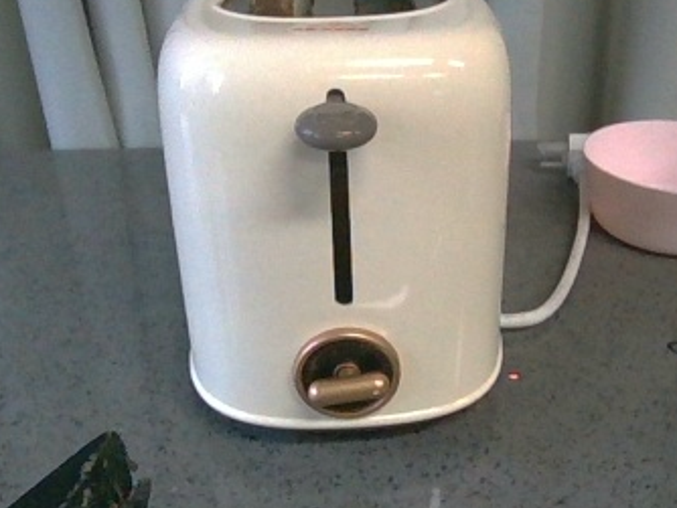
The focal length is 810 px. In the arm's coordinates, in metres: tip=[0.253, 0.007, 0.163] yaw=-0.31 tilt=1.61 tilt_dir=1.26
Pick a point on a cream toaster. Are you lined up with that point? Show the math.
Cream toaster: pixel (335, 138)
Going straight down, the gripper lands: below the picture
Gap right in the picture: about -0.021 m
Gap up in the picture: about 0.140 m
Picture right, in the arm's axes = (cos(yaw), sin(yaw)) = (cos(-0.31), sin(-0.31)) = (0.952, -0.305)
Picture up, in the arm's axes = (-sin(yaw), cos(yaw)) = (0.305, 0.952)
Move = gap right * picture right + gap up * picture up = -0.021 * (0.952, -0.305) + 0.140 * (0.305, 0.952) = (0.023, 0.140) m
Target = tip + move = (0.253, 0.007) + (0.023, 0.140) = (0.276, 0.147) m
Distance to move = sqrt(0.023^2 + 0.140^2) = 0.142 m
Lined up (within 0.02 m)? 0.142 >= 0.02, so no
